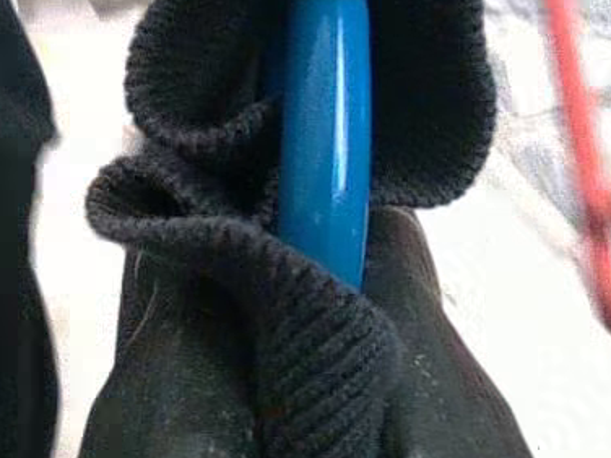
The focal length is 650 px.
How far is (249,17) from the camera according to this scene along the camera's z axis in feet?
0.233

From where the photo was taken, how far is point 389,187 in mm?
78

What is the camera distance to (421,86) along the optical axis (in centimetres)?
7.6

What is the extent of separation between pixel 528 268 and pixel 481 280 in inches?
2.70

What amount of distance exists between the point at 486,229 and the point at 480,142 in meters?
0.852

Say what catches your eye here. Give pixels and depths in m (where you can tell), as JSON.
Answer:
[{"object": "black garment", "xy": [242, 427], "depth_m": 0.056}, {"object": "blue hanger", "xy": [329, 135]}]

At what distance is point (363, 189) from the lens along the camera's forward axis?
0.068 metres

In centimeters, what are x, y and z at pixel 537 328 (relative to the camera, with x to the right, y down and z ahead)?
(27.8, 12.1, 83.2)

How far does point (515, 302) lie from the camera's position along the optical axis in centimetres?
84.8

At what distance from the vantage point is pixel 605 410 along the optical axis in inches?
31.17

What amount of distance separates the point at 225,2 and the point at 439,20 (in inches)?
0.91

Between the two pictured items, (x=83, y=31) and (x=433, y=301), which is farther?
(x=83, y=31)

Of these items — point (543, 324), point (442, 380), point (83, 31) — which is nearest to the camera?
point (442, 380)

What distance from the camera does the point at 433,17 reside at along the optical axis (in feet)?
0.236

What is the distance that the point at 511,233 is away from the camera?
906mm

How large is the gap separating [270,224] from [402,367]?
1.9cm

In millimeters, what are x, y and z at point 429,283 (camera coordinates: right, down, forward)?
(13, 6, 71)

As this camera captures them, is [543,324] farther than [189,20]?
Yes
